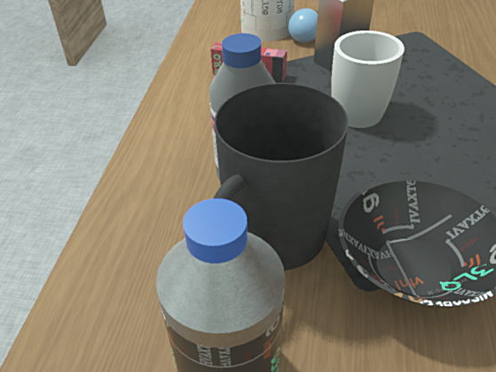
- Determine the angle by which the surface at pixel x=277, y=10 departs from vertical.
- roughly 0°
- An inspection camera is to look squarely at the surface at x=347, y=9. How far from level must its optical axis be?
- roughly 0°
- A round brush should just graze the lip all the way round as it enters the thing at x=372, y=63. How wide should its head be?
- roughly 2.1in
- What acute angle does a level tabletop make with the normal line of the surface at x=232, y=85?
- roughly 30°
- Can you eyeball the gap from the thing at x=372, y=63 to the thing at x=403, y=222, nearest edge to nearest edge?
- roughly 4.4in
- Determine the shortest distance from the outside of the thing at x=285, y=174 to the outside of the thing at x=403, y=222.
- roughly 0.3in
